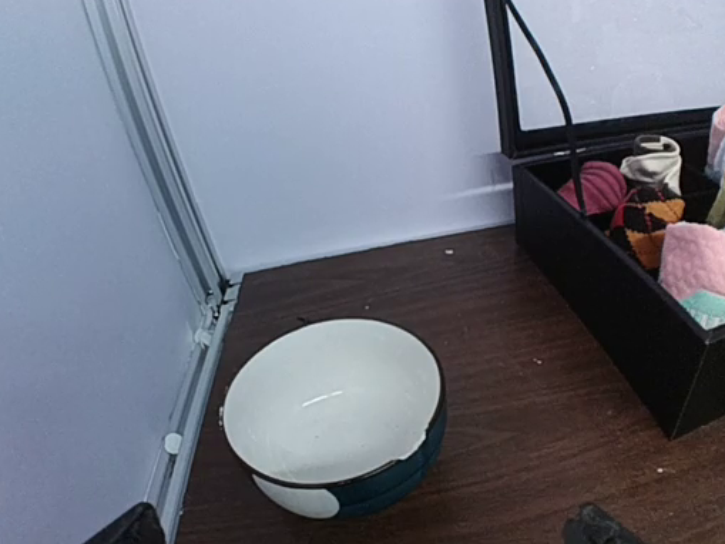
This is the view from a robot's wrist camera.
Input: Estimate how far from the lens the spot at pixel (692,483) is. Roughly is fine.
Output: Its depth is about 0.20 m.
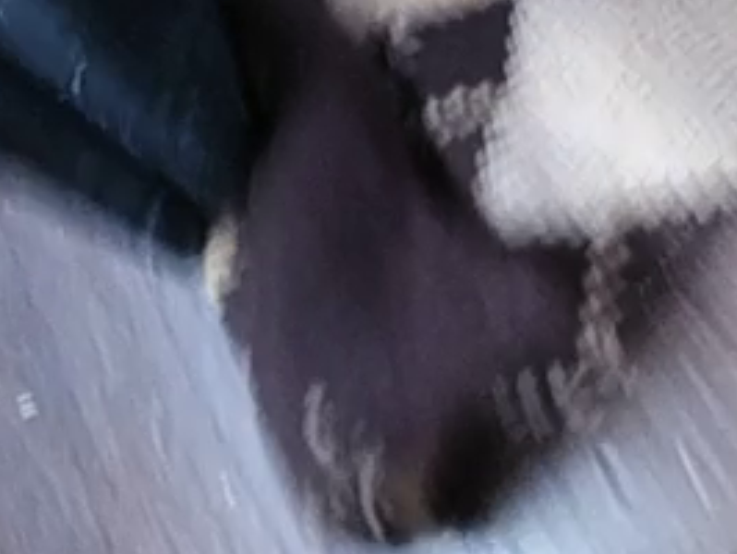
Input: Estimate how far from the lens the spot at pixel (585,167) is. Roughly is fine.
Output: Its depth is about 0.11 m.
